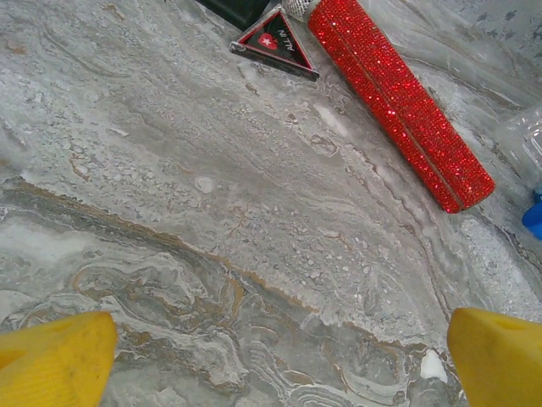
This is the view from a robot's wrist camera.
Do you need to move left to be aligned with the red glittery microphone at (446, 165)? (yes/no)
no

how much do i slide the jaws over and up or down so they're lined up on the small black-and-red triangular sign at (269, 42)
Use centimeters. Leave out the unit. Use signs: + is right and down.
-0.8, -7.4

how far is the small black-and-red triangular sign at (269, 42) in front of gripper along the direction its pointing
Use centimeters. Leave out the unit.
20.0

